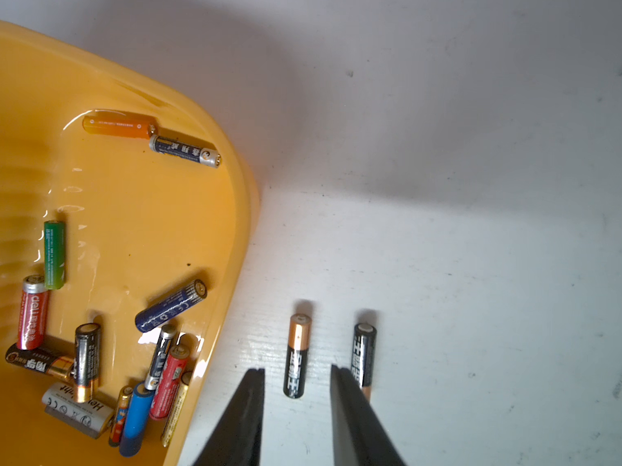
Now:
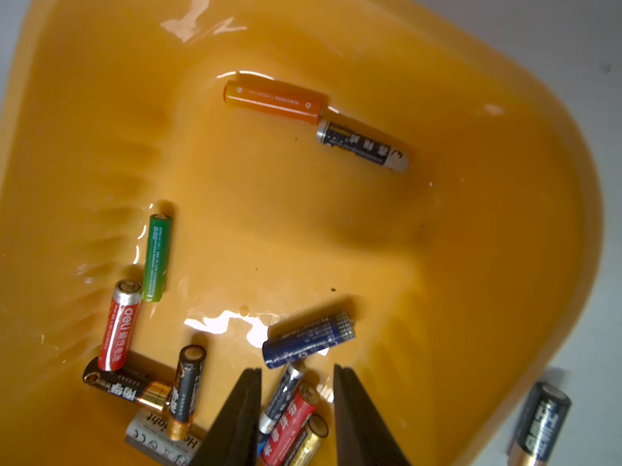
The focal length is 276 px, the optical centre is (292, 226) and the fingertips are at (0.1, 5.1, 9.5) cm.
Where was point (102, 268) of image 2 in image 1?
[10, 266]
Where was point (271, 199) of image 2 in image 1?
[132, 199]
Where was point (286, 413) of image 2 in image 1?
[163, 370]
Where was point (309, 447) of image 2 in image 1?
[181, 396]
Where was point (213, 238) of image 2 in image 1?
[94, 234]
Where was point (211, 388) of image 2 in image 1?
[106, 357]
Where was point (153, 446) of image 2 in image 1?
[63, 410]
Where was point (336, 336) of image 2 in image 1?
[186, 299]
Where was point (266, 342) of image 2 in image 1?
[140, 312]
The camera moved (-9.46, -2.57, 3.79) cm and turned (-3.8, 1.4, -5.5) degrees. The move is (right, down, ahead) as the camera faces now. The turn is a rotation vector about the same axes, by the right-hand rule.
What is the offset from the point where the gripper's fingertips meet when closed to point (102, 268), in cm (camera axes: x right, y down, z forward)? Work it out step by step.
Same point in image 1: (10, 266)
Lens distortion: small
With the camera's turn undone = (10, 266) rotated by (3.8, -1.4, 5.5) degrees = (-5, 220)
Parallax in x = -5 - 102 = -107 px
Pixels from centre = -5 - 292 = -297 px
Depth = (focal length · move right - pixels from centre · move ahead) / parallax = (276 · (-9.46) - (-297) · 3.79) / (-107) = (-2610.96 - (-1125.63)) / (-107) = -1485.33 / (-107) = 13.9 cm
Right of the camera = (x - centre x) · depth / focal length = (102 - 292) · 13.9 / 276 = -9.6 cm
Down from the camera = (y - centre y) · depth / focal length = (268 - 226) · 13.9 / 276 = 2.1 cm
Offset = (right, down, depth) - fingertips = (-9.6, 2.1, 13.9) - (0.1, 5.1, 9.5) = (-9.7, -3.0, 4.4) cm
If I closed now, would that point be between the fingertips? no
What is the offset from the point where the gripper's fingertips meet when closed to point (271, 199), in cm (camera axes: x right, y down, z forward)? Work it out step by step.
Same point in image 1: (132, 199)
Lens distortion: small
With the camera's turn undone = (132, 199) rotated by (3.8, -1.4, 5.5) degrees = (125, 164)
Parallax in x = 125 - 271 = -146 px
Pixels from centre = 125 - 292 = -167 px
Depth = (focal length · move right - pixels from centre · move ahead) / parallax = (276 · (-9.46) - (-167) · 3.79) / (-146) = (-2610.96 - (-632.93)) / (-146) = -1978.03 / (-146) = 13.5 cm
Right of the camera = (x - centre x) · depth / focal length = (271 - 292) · 13.5 / 276 = -1.0 cm
Down from the camera = (y - centre y) · depth / focal length = (199 - 226) · 13.5 / 276 = -1.3 cm
Offset = (right, down, depth) - fingertips = (-1.0, -1.3, 13.5) - (0.1, 5.1, 9.5) = (-1.1, -6.4, 4.0) cm
If I closed now, would that point be between the fingertips? no
